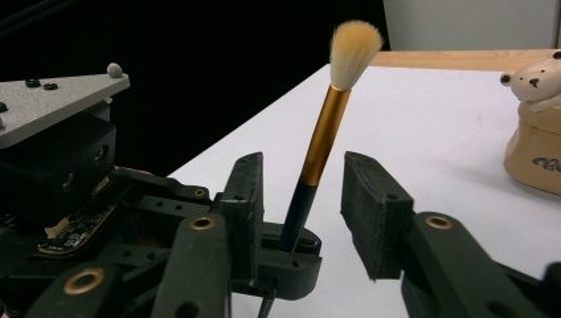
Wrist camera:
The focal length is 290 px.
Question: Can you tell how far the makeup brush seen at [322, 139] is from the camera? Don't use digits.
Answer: Four inches

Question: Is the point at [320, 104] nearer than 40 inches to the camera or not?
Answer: Yes

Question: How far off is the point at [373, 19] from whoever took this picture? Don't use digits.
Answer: Fifty-six inches

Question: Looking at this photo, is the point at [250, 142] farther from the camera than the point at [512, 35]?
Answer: No

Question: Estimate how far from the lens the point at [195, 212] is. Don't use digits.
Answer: Six inches

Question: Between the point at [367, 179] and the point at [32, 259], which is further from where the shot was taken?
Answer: The point at [32, 259]

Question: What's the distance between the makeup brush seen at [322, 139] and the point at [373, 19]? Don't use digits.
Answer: Sixty-two inches

